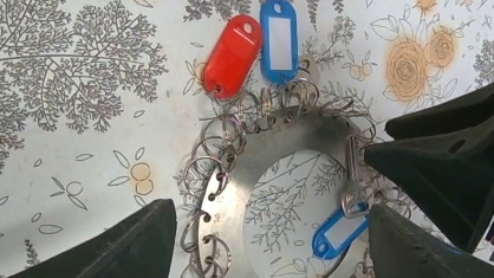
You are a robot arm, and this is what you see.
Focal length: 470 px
end effector to the red key @ (238,49) axial	0.121 m.
approach-axis distance from the fingertips to the silver key @ (352,196)	0.092 m.
gripper advance needed to reach the blue tag @ (277,13)	0.148 m.
the silver key @ (352,196) horizontal side vs hand	Right.
the red key @ (238,49) left or right of hand	Left.
